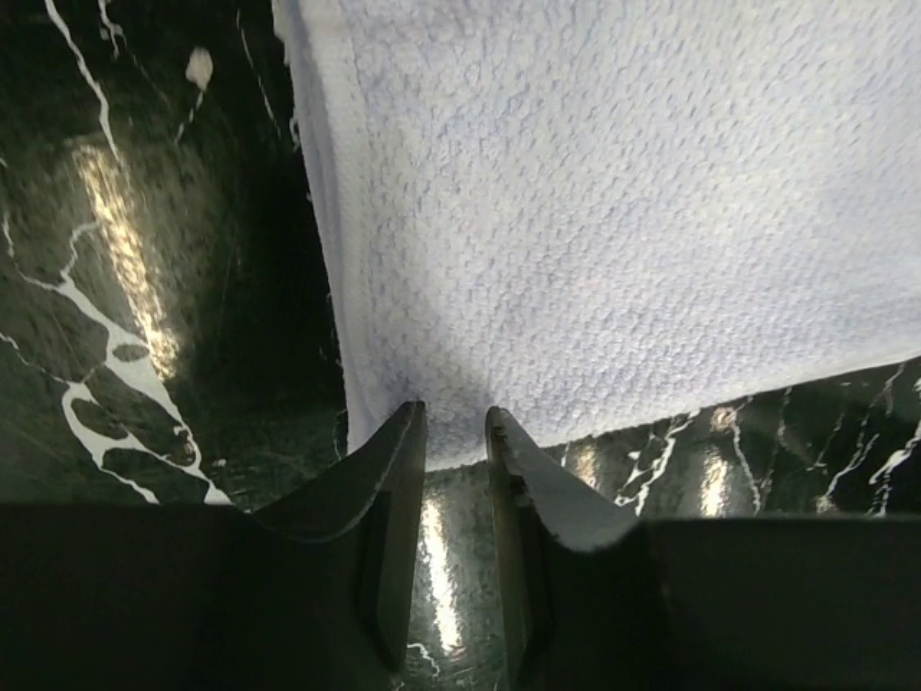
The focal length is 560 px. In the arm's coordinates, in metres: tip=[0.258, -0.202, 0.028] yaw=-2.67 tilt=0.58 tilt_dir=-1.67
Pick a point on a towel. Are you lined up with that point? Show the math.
Towel: pixel (606, 215)
Where the gripper would land: (444, 407)
Offset right in the picture ≈ 0.043 m
Offset up in the picture ≈ 0.052 m
Picture right, in the arm's axes = (cos(yaw), sin(yaw)) = (cos(-2.67), sin(-2.67)) = (-0.891, -0.454)
Picture up, in the arm's axes = (-sin(yaw), cos(yaw)) = (0.454, -0.891)
Move = offset right * picture right + offset up * picture up = 0.043 * (-0.891, -0.454) + 0.052 * (0.454, -0.891) = (-0.015, -0.066) m
Goal = tip + move = (0.258, -0.202) + (-0.015, -0.066) = (0.243, -0.268) m
Length of the move = sqrt((-0.015)^2 + (-0.066)^2) = 0.068 m
Lined up (within 0.02 m)? 0.068 >= 0.02, so no
